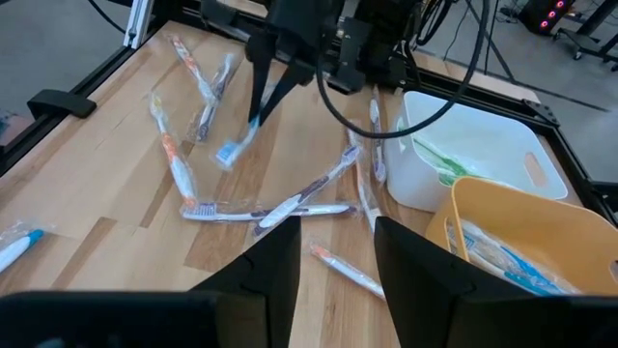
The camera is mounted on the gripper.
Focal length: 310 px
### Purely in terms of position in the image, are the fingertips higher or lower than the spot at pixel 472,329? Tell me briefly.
The fingertips are higher in the image.

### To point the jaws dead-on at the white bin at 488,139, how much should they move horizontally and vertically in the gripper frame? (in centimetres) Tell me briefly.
Move the gripper 25.2 cm right and 5.6 cm down.

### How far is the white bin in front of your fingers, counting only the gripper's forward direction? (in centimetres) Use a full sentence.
The gripper's remaining advance to be level with the white bin is 35.1 cm.

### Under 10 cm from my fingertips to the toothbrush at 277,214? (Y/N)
N

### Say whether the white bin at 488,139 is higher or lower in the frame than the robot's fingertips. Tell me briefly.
The white bin at 488,139 is higher in the frame.

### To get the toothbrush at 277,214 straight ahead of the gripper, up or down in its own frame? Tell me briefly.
It's down in the gripper's frame.

